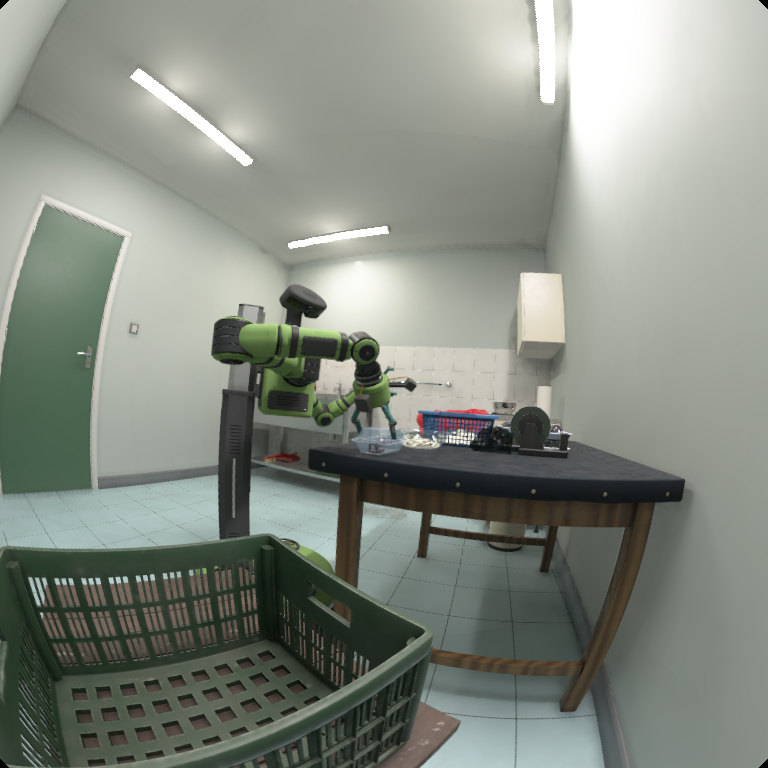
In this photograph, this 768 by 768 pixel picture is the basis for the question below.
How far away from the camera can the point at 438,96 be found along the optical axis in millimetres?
1299

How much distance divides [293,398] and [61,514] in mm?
1853

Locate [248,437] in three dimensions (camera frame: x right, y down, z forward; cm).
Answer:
(-43.5, 17.2, 96.8)

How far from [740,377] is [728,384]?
0.139ft

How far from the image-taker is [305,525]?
2035mm

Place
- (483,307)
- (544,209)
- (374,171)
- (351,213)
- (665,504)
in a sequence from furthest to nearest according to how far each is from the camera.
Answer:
(483,307), (351,213), (544,209), (374,171), (665,504)

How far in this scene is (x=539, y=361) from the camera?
2.81m

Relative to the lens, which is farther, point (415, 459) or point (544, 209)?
point (544, 209)

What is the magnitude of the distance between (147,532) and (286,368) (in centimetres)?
155.8

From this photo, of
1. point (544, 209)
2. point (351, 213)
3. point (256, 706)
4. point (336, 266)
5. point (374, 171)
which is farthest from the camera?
point (336, 266)

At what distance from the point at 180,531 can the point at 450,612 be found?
5.110ft

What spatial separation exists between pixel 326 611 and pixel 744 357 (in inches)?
31.55

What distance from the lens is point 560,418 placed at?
2.16 metres

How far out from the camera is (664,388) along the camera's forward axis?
2.113 ft

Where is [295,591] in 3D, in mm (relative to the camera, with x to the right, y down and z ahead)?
(-134, 315, 408)

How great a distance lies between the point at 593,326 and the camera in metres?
1.37

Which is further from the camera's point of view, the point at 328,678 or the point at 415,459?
the point at 415,459

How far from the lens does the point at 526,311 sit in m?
2.21

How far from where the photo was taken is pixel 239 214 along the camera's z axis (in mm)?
2661

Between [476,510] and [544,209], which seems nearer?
[476,510]

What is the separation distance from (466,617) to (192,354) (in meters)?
2.95

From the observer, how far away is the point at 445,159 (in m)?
1.86

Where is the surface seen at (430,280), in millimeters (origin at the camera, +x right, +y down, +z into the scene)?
(490, -1090, 3263)
